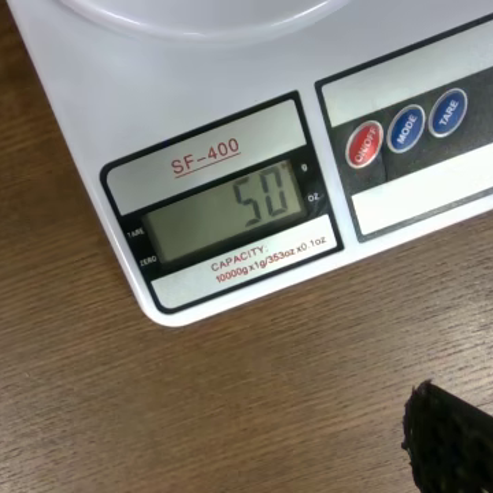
<question>Relative to the red button @ (364, 141), is the camera's pointing error a leftward one?</question>
<answer>Yes.</answer>
<question>Which way should the red button @ (364, 141) slide to reach the farther side edge of the photo, right or left?</question>
<answer>Left.</answer>
